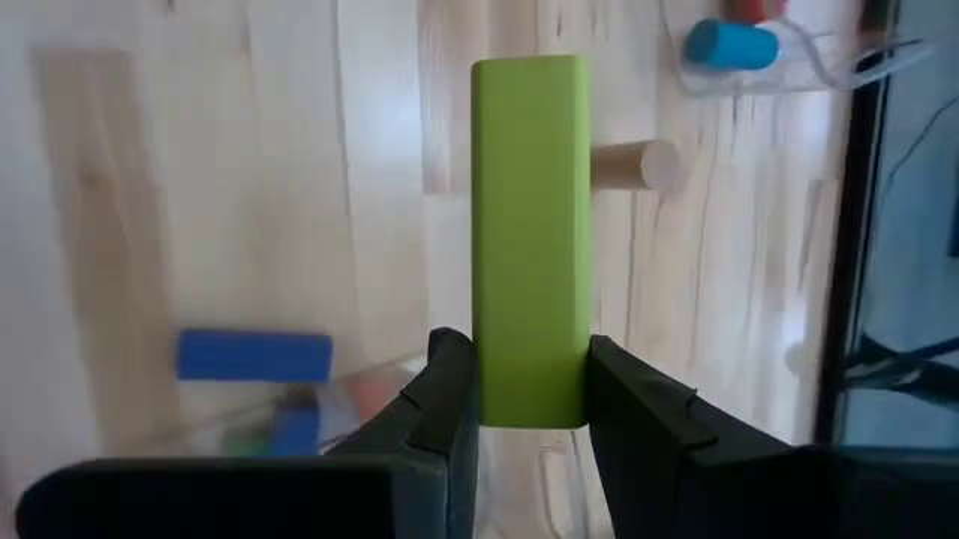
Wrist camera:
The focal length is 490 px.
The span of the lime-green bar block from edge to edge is 2 cm.
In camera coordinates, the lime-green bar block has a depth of 9 cm.
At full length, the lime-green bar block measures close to 7 cm.
